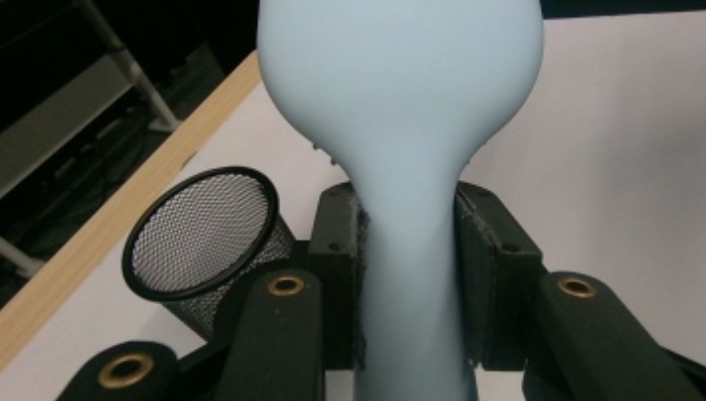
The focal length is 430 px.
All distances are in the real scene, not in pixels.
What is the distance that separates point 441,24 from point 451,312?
0.191 feet

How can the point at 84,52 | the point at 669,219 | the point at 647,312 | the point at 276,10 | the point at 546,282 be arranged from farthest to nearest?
the point at 84,52 → the point at 669,219 → the point at 647,312 → the point at 276,10 → the point at 546,282

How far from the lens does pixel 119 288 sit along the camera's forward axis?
0.361m

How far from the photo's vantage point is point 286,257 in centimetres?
24.5

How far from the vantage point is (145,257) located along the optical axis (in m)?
0.248

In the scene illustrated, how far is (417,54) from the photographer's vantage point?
8.6cm

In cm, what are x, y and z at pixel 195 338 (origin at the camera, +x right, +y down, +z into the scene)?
(-11.0, 9.7, 30.7)

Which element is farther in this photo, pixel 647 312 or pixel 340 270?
pixel 647 312

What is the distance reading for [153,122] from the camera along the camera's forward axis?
6.760 ft

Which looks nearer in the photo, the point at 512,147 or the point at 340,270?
the point at 340,270

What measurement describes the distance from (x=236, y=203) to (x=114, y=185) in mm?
1770

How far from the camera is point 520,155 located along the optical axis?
1.111 feet

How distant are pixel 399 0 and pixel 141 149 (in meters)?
2.078

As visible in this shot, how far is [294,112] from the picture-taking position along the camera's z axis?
0.095 meters

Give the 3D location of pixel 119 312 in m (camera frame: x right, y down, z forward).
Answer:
(-0.182, 0.088, 0.343)

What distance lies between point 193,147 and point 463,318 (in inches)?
18.82

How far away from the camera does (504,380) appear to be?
23.4cm
